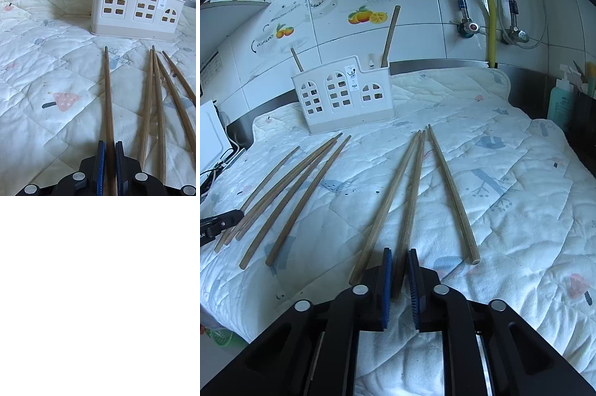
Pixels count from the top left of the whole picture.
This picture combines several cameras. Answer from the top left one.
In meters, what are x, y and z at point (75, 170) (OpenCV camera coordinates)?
(-0.018, 0.054, 0.108)

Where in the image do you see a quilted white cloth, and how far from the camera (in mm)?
[8,74], 184 mm

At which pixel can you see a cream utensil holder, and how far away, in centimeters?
(135, 11), 26.0 centimeters

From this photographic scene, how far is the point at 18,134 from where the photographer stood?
124 millimetres

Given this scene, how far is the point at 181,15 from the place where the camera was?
1.285 ft

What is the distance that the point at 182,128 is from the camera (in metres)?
0.14

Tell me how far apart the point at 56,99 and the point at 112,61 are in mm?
104

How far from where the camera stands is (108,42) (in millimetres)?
268

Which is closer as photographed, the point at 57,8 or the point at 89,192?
the point at 89,192

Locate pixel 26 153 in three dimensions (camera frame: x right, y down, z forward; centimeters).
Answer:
(-5.9, 4.4, 11.2)

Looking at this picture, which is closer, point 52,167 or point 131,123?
point 52,167

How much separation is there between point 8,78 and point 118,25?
0.712 ft

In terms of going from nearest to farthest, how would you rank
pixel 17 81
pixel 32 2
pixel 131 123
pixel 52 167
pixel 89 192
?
pixel 89 192 → pixel 52 167 → pixel 131 123 → pixel 17 81 → pixel 32 2

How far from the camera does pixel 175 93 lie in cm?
17.6

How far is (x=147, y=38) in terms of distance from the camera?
30.2 cm

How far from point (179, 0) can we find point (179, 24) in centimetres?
18.9

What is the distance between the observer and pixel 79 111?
14.9 cm

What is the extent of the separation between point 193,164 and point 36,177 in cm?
13.5

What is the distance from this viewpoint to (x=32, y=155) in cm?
11.2
